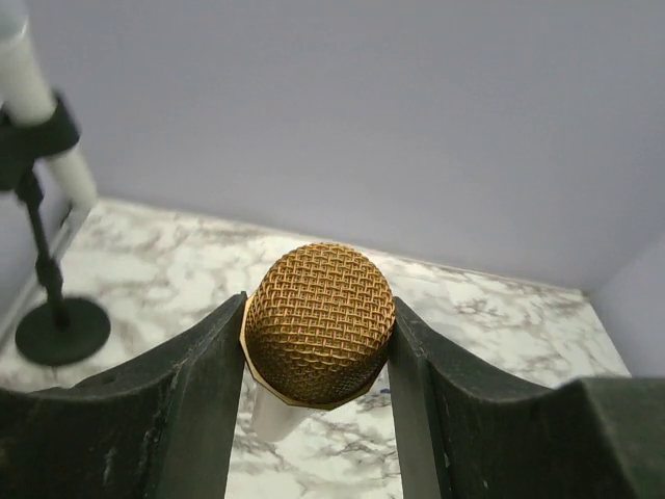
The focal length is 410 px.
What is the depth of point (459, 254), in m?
0.892
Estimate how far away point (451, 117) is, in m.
0.658
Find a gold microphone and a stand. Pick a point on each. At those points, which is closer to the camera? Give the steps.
Gold microphone: pixel (319, 314), depth: about 11.9 cm
Stand: pixel (65, 330), depth: about 54.4 cm
Compare the depths: 11.9 < 54.4
Closer: gold microphone
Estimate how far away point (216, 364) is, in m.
0.107
